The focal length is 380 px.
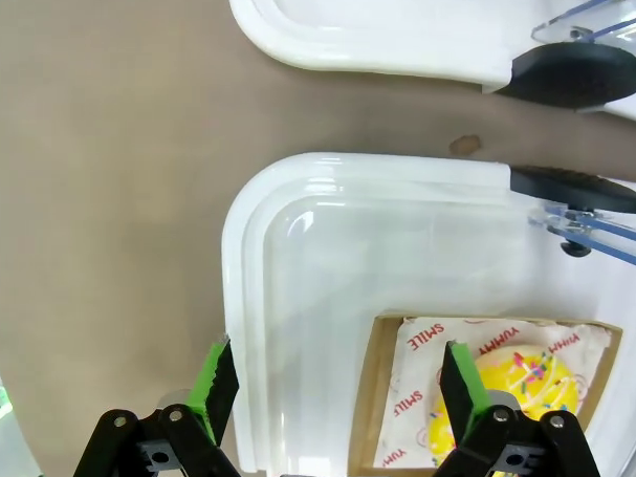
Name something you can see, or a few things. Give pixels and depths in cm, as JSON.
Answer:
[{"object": "shallow cardboard boat", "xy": [367, 406], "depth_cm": 19.8}]

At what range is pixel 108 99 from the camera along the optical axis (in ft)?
0.60

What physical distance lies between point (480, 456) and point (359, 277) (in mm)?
123

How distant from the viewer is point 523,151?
6.89 inches

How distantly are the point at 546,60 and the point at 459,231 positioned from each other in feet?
0.31

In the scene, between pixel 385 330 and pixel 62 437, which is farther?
pixel 62 437

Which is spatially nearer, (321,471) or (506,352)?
(506,352)

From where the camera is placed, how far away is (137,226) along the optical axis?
196 mm

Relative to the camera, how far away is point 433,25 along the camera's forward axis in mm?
150

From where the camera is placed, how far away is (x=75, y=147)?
0.19 metres

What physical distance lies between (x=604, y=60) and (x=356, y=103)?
0.377ft

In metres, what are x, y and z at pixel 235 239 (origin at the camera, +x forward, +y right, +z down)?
(0.167, -0.037, 0.000)

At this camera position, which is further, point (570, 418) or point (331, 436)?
point (331, 436)

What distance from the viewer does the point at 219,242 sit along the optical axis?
7.66 inches

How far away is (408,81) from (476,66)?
0.04 metres

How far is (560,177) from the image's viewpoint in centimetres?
13.0

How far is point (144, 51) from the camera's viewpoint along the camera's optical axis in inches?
6.91

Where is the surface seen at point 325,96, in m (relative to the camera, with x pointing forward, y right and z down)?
(0.177, 0.003, -0.069)
